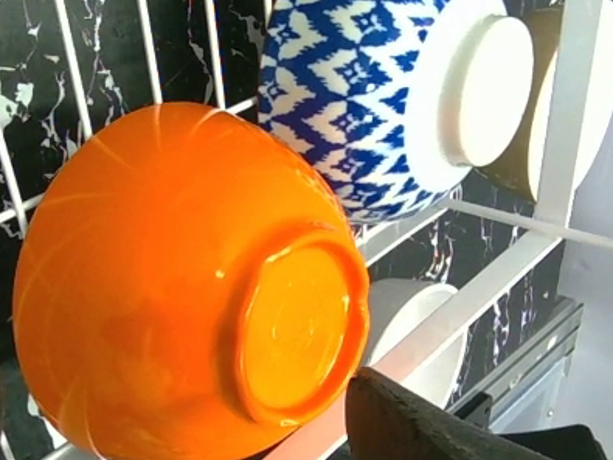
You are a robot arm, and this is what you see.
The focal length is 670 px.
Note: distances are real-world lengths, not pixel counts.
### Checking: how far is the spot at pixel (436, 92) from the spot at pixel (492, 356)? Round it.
17 in

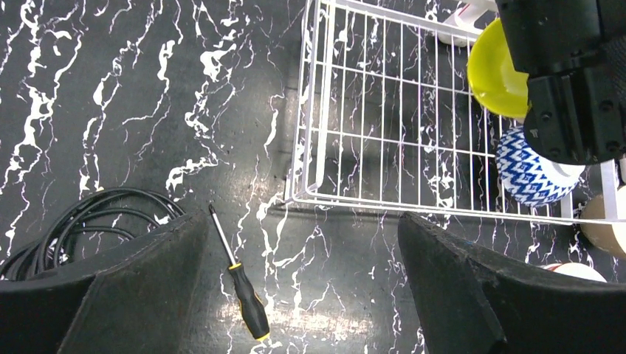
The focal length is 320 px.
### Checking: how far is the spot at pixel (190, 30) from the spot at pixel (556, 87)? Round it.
15 in

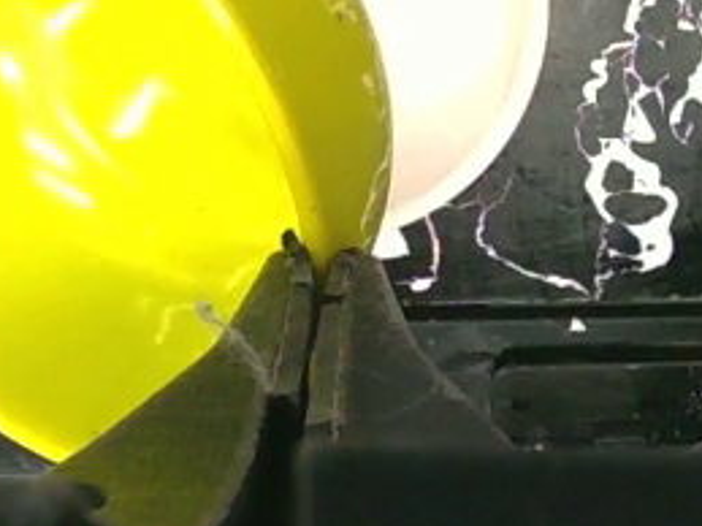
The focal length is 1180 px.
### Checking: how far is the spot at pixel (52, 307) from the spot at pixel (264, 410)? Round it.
5 in

